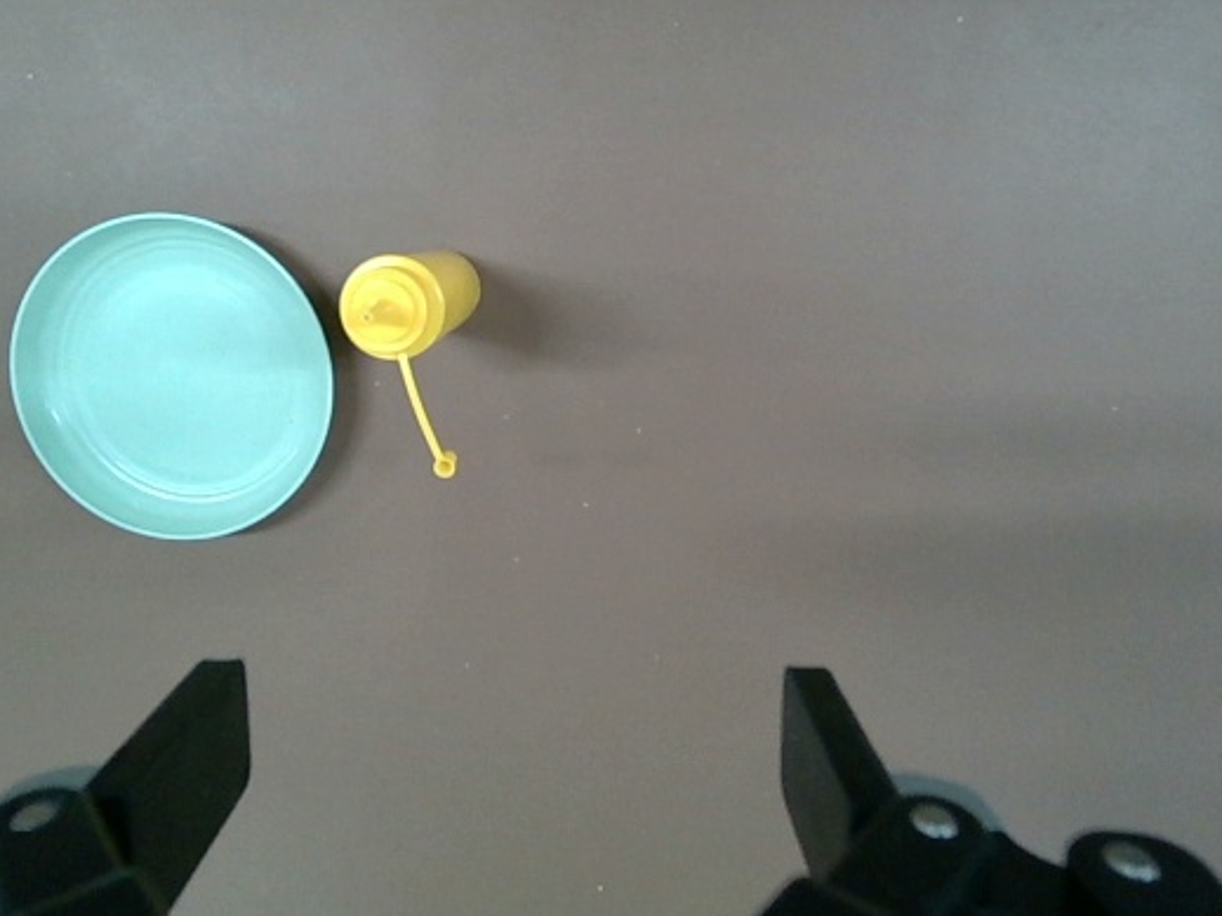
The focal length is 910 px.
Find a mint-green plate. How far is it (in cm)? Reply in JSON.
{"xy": [170, 361], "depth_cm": 55.9}
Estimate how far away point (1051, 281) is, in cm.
52.4
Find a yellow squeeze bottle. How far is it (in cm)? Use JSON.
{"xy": [401, 302], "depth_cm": 40.0}
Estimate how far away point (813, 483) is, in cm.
55.1
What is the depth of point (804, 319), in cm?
53.5
